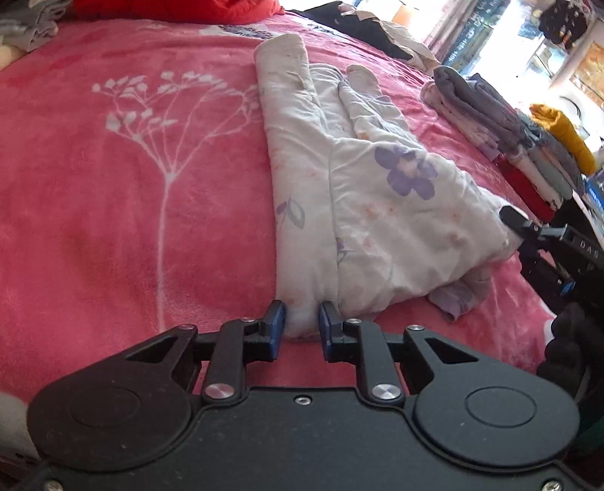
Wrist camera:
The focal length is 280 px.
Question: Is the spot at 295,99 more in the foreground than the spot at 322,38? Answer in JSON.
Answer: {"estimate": true}

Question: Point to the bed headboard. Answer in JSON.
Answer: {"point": null}

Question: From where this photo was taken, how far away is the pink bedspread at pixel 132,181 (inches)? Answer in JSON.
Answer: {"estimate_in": 6.1}

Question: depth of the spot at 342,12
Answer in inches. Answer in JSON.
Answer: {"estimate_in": 33.1}

